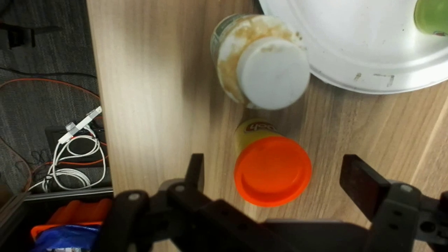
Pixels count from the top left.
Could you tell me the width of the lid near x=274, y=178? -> It measures about 5.0 cm.
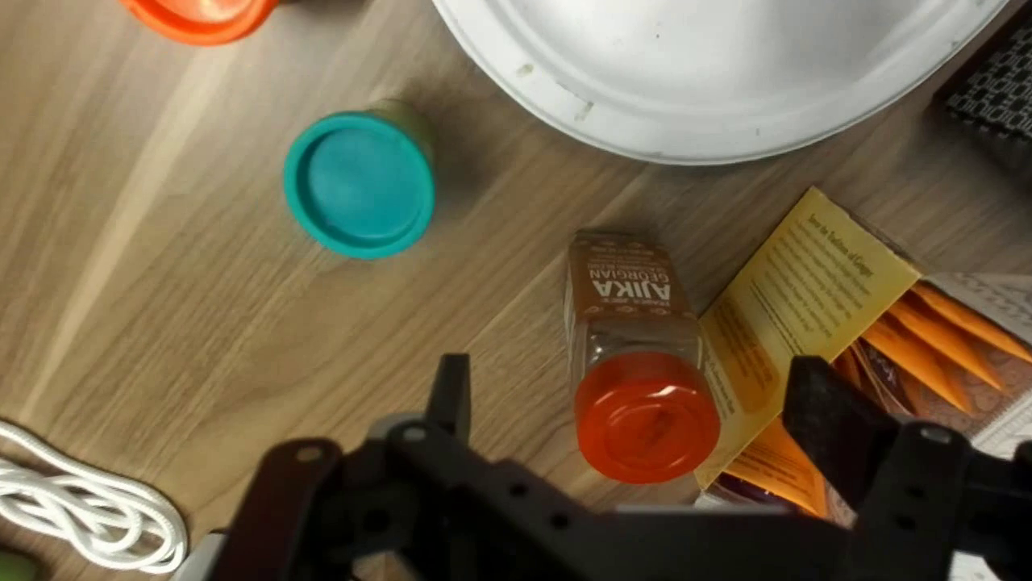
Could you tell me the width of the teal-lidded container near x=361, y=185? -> It measures about 5.1 cm.
